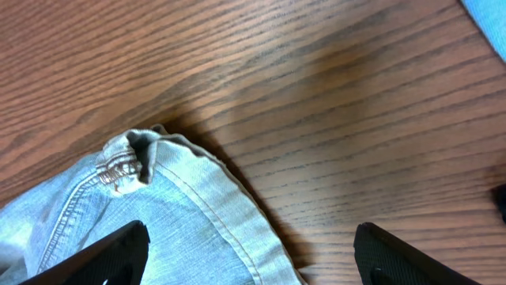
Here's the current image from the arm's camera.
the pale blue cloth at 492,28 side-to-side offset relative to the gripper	Right 4.4 in
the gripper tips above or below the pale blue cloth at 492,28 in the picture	Below
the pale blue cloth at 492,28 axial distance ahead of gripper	2.2 in
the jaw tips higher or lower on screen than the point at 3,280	Higher
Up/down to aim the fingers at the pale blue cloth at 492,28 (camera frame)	Up
